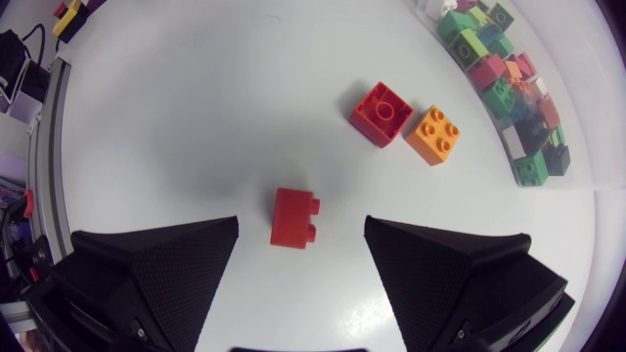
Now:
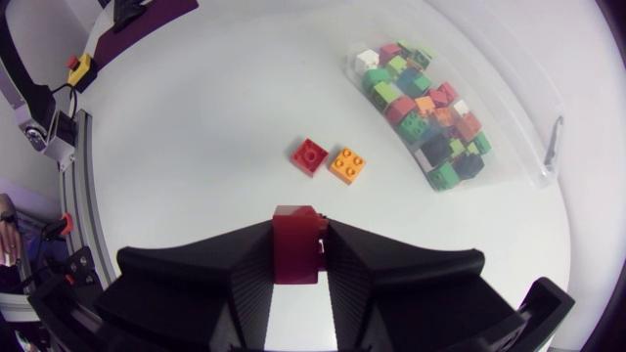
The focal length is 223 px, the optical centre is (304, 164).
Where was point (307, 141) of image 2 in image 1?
[380, 86]
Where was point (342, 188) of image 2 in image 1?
[424, 168]
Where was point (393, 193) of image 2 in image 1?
[481, 182]
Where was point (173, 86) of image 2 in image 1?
[172, 15]
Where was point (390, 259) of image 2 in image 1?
on the gripper
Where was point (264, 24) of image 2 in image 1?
out of view
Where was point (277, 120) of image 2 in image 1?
[324, 55]
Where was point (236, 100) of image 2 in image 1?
[260, 25]
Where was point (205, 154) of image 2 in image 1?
[205, 99]
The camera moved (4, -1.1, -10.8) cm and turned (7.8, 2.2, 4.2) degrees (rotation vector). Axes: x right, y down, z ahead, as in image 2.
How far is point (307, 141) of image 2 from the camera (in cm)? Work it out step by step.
Same point in image 1: (380, 86)
Lens distortion: too large to triangulate
Estimated depth ≈ 26.1 cm
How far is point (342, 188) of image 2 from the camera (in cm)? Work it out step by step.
Same point in image 1: (424, 168)
Lens distortion: too large to triangulate
Estimated depth ≈ 26.3 cm
